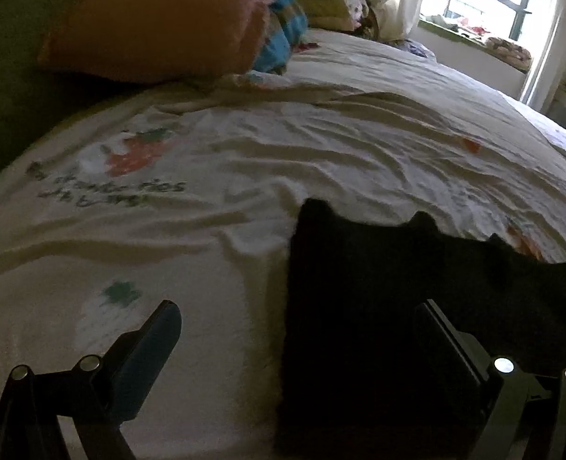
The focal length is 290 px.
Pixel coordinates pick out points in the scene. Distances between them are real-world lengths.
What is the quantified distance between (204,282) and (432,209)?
11.43 inches

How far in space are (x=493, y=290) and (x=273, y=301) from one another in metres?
0.239

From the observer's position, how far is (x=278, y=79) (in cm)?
48.4

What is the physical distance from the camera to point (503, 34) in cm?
201.6

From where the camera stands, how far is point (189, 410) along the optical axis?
163 mm

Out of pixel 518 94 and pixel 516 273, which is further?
pixel 518 94

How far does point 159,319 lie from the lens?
0.318 feet

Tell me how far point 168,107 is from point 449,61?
272.0 cm

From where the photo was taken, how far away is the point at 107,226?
0.848 ft

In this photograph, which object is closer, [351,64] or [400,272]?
[400,272]

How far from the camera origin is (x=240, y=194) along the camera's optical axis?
31.5 cm

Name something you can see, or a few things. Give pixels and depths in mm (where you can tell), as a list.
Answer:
- bedsheet [226, 171]: 340 mm
- black garment [413, 325]

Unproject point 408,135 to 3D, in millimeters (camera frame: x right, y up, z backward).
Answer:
(225, 169, -463)

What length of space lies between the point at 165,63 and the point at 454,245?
53.8 centimetres

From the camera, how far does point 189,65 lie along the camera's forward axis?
0.442 meters

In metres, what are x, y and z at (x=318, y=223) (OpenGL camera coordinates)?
(0.033, 0.006, -0.267)

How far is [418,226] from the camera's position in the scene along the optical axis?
0.293 metres

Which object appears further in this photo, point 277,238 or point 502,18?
point 502,18
